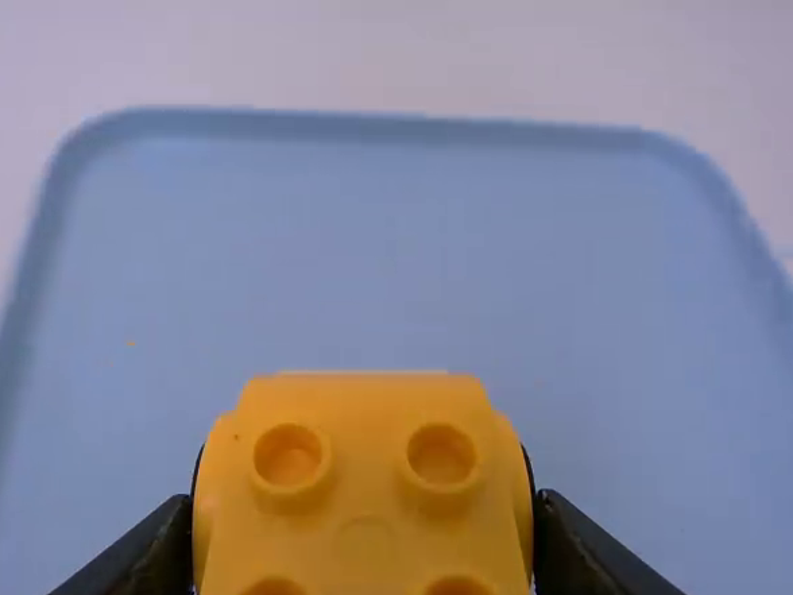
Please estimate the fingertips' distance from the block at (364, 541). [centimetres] 2.0
